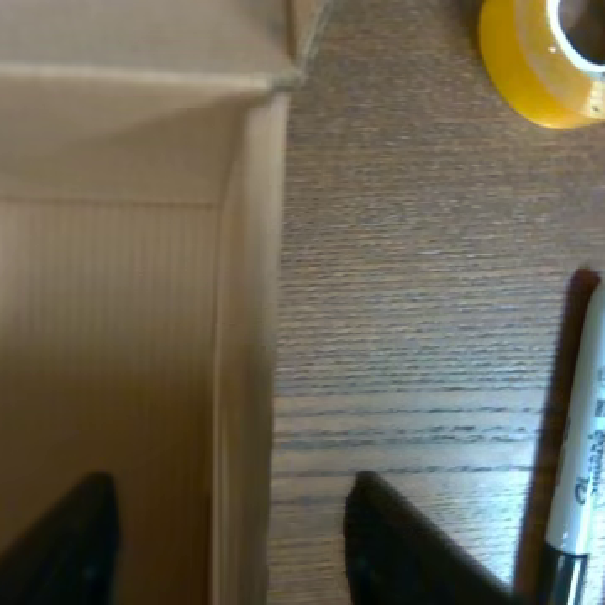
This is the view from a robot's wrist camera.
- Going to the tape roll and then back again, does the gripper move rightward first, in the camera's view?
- Yes.
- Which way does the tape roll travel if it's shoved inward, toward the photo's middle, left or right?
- Left.
